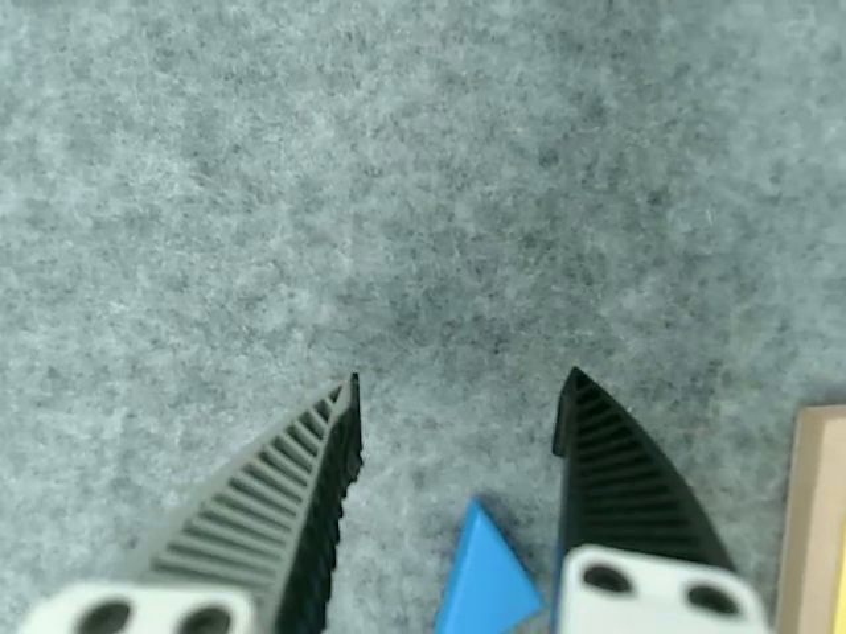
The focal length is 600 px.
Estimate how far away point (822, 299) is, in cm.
14.8
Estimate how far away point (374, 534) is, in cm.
14.7
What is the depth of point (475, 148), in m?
0.135
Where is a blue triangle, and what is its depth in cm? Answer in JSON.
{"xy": [487, 581], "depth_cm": 14.3}
